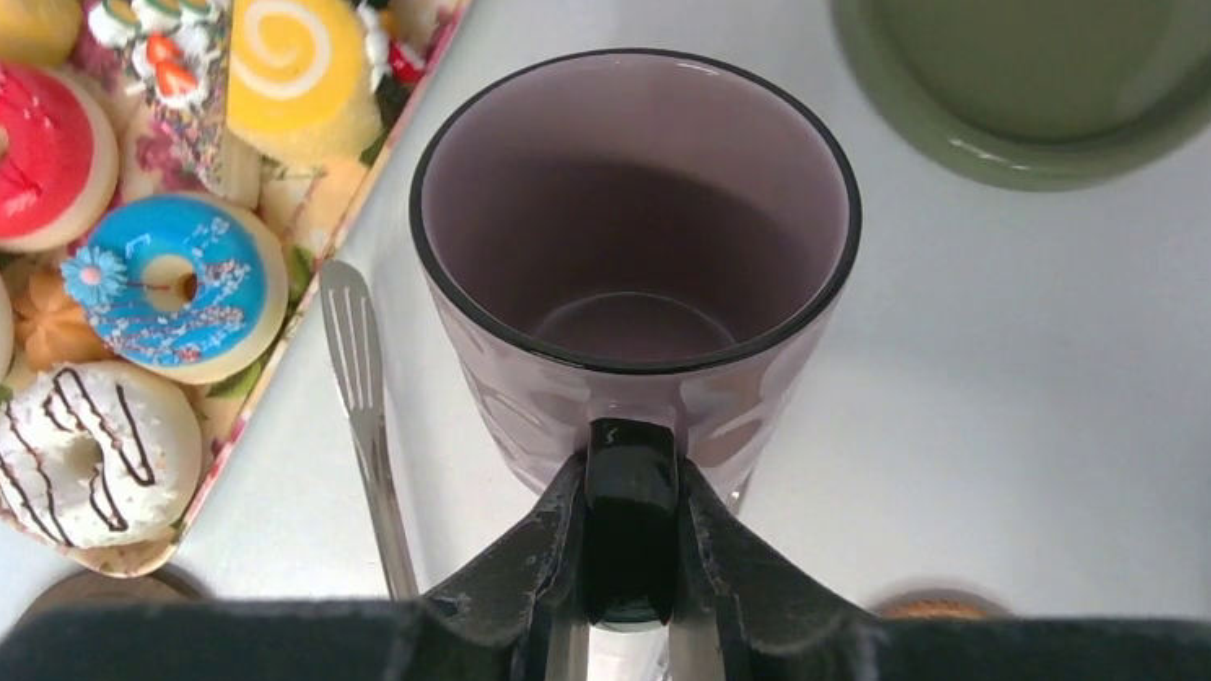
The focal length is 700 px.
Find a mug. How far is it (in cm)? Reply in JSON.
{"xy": [637, 194], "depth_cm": 17.5}
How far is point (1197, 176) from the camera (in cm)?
27.2
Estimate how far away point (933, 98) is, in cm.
26.6
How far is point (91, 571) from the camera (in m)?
0.273
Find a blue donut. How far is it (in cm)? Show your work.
Location: (171, 225)
Edges: (115, 351), (250, 217)
Apparent size = sqrt((250 - 115)^2 + (351 - 217)^2) = 190 px
True size ≈ 6.6 cm
Depth = focal length * true size / apparent size = 700 * 6.6 / 190 = 24.3 cm
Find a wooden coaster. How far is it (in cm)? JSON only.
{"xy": [166, 585], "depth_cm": 27.2}
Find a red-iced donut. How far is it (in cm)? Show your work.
Location: (28, 132)
Edges: (30, 67), (30, 250)
Apparent size = 250 - 67 = 183 px
True size ≈ 6.4 cm
Depth = focal length * true size / apparent size = 700 * 6.4 / 183 = 24.5 cm
